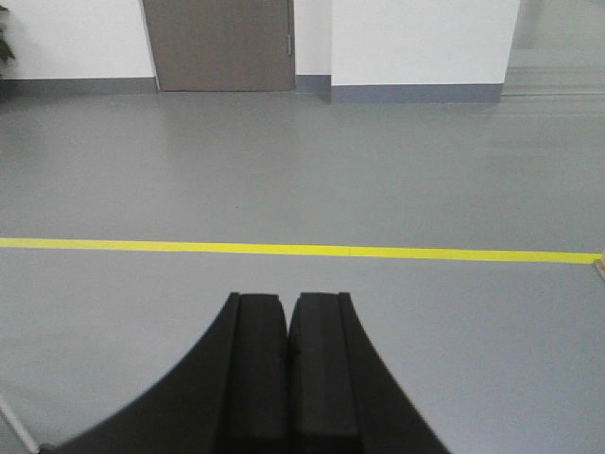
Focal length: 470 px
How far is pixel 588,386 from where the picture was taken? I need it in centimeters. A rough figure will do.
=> 109
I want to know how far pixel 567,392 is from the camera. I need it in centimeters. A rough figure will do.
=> 108
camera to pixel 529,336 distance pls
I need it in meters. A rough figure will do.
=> 1.23
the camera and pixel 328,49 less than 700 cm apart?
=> Yes
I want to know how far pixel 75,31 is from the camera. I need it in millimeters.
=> 2984
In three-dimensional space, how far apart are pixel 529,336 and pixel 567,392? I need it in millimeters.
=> 173
